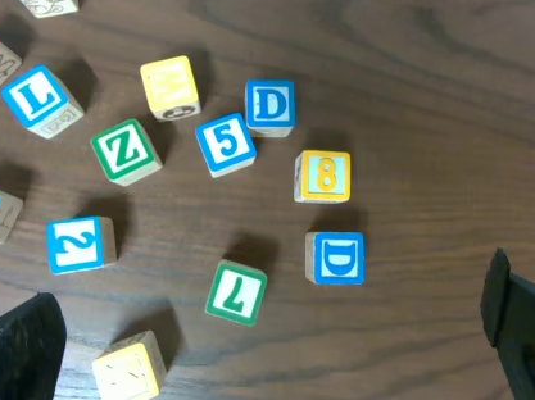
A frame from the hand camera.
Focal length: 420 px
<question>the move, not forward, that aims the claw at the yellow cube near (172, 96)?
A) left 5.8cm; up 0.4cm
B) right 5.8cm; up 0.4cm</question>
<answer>A</answer>
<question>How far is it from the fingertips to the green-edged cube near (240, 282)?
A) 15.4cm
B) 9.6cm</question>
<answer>A</answer>
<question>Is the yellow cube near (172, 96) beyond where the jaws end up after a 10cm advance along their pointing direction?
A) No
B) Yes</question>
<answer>B</answer>
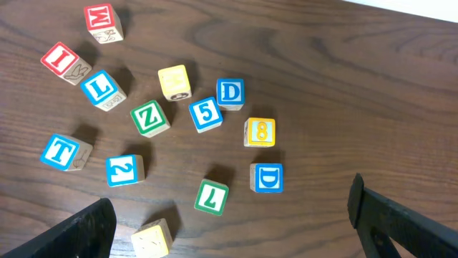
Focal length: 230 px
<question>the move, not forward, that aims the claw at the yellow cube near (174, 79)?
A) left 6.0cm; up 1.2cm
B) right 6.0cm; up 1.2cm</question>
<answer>A</answer>
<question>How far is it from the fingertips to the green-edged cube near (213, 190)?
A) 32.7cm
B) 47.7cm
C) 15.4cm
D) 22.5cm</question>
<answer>C</answer>
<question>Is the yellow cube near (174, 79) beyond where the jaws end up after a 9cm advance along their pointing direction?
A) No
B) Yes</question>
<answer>B</answer>
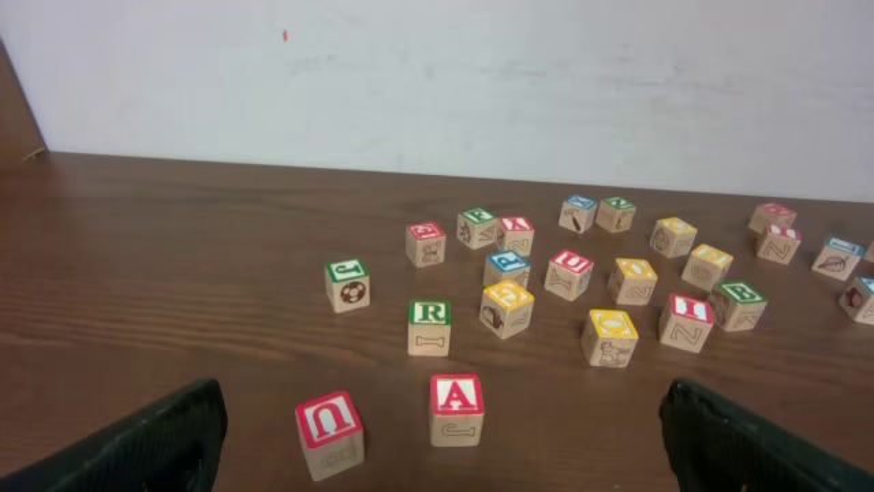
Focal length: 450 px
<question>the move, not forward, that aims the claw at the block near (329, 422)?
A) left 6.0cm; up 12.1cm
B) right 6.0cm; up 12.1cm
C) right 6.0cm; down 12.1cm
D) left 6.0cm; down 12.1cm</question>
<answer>D</answer>
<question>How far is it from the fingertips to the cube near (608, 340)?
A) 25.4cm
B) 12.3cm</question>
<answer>A</answer>
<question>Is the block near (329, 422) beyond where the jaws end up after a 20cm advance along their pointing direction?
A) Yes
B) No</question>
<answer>B</answer>
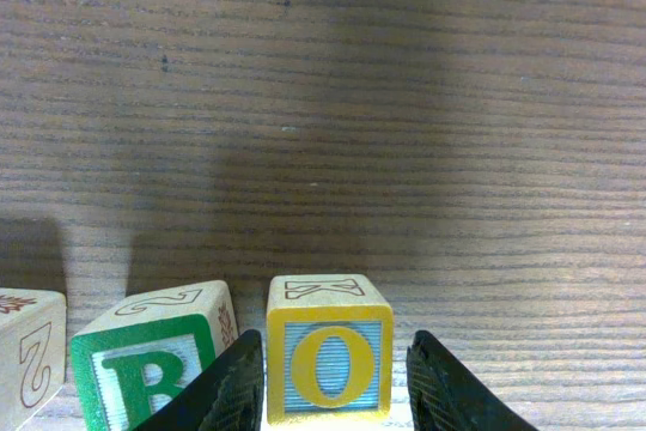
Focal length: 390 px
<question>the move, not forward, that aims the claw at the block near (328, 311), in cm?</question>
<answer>left 0.0cm; up 1.8cm</answer>
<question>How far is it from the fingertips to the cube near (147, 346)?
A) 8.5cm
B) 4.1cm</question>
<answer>B</answer>
